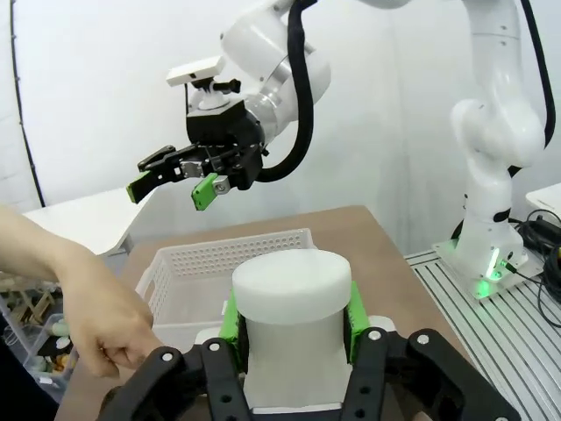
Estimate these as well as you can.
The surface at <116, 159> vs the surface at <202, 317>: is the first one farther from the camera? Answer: yep
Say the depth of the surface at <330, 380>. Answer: 4.9 in
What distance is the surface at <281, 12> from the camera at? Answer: 16.6 in
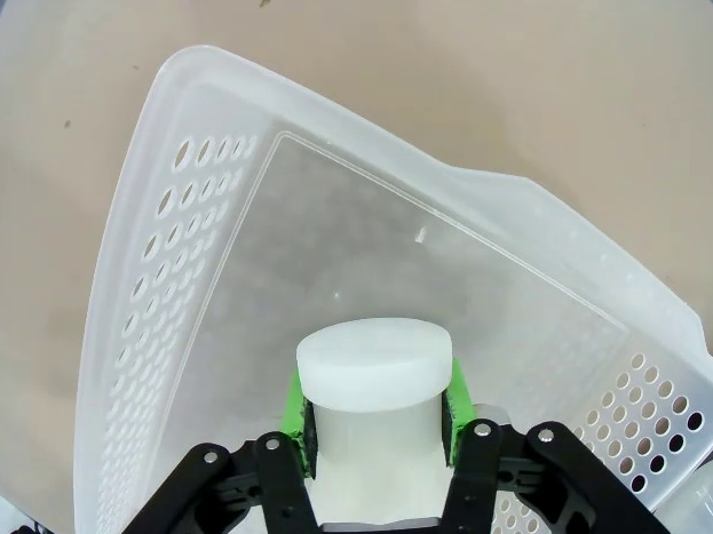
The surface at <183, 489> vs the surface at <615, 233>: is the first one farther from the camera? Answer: nope
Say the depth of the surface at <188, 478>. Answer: 3.5 in
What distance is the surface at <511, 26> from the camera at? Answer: 4.9 in
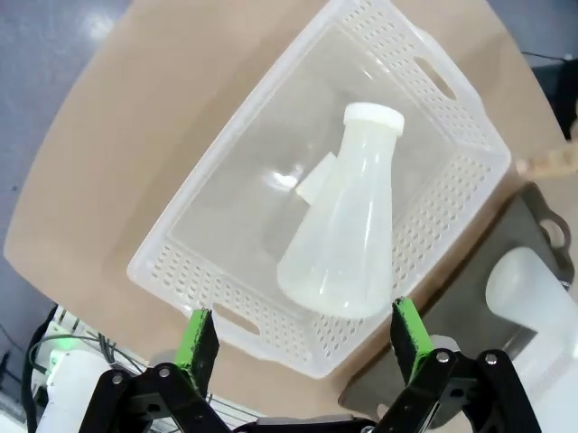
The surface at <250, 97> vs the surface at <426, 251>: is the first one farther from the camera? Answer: nope
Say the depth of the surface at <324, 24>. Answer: 8.0 in
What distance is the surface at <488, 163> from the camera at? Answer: 10.5 in
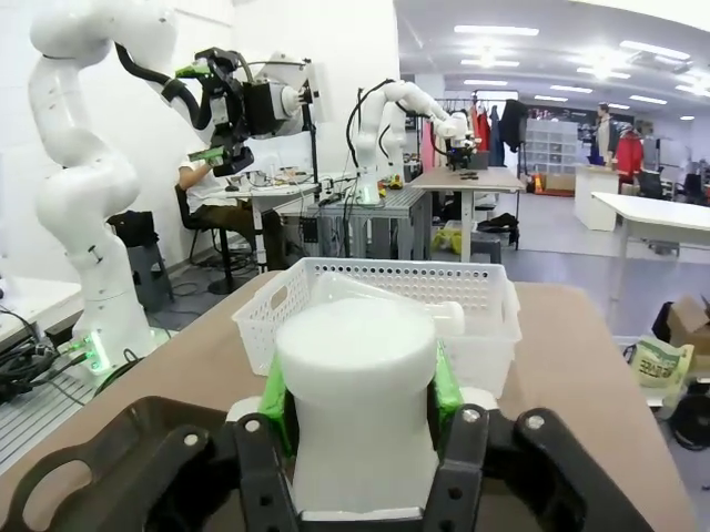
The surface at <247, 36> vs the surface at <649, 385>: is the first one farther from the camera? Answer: yep
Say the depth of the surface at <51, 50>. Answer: 18.7 in
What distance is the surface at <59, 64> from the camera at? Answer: 20.0 in
